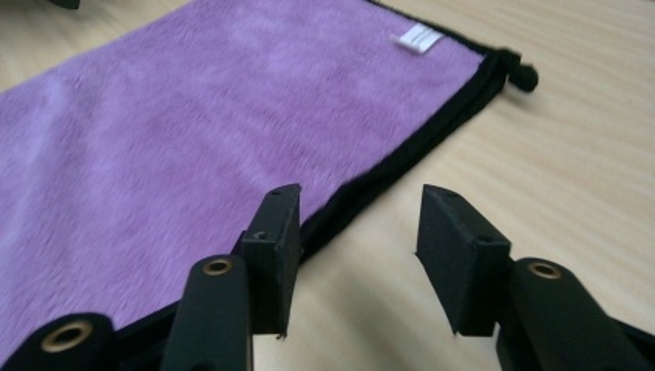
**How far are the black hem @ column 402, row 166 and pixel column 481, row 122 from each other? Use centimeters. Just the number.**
5.4

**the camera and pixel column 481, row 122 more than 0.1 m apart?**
yes

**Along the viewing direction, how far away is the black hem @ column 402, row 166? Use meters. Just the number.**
0.164

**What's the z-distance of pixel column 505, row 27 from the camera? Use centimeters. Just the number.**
22.3

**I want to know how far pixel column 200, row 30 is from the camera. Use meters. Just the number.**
0.221

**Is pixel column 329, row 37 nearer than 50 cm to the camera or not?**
yes

